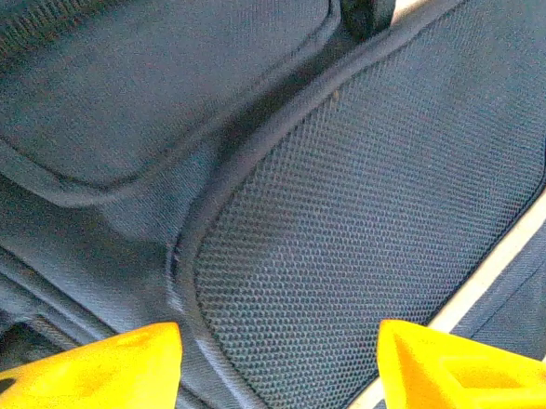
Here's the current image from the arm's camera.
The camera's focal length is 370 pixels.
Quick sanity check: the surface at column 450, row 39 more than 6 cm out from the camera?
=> Yep.
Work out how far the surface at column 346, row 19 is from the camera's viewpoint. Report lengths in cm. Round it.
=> That's 13 cm.
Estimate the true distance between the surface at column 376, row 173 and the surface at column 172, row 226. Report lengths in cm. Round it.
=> Somewhere around 7 cm.
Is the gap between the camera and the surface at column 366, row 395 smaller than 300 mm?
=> Yep.
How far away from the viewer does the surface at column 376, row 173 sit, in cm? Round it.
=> 13 cm.
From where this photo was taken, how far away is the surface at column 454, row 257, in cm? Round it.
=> Around 15 cm.
